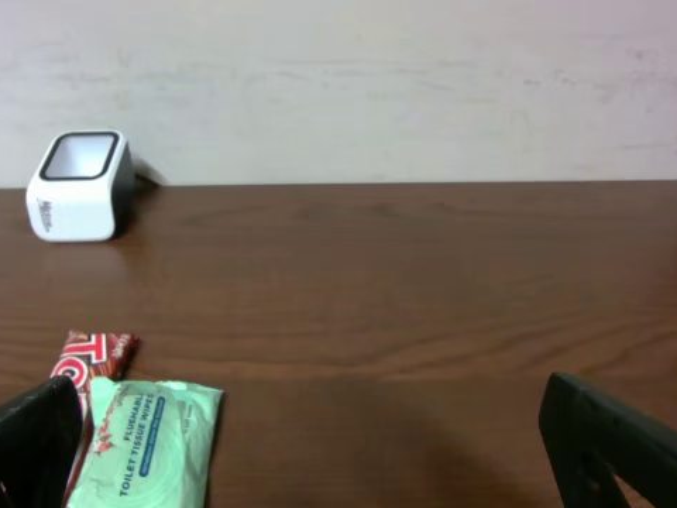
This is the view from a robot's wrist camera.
Q: How far does the spot at pixel column 295, row 455 lie from the point of view of this shot? No need to be exact.
A: Somewhere near 266 mm.
Q: Report the depth difference of the spot at pixel column 676, row 96 with respect to the spot at pixel column 373, row 234. No need to be exact.
A: 91 mm.
Q: In this photo, does the spot at pixel column 168, row 467 lie less than 500 mm from the point the shot was taken from?
A: yes
Q: What is the Euclidean distance between the spot at pixel column 306, row 44 and the spot at pixel column 509, row 177? No need to be exact.
A: The distance is about 310 mm.
Q: Is distance camera to the spot at pixel column 446, row 178 smaller than 300 mm?
A: no
Q: I'm trying to figure out if the spot at pixel column 509, row 177 or the spot at pixel column 306, row 44 is closer to the camera. Which?
A: Going with the spot at pixel column 306, row 44.
Q: Estimate the true distance between the spot at pixel column 295, row 455 and the spot at pixel column 446, row 178. No need to be exact.
A: I get 439 mm.
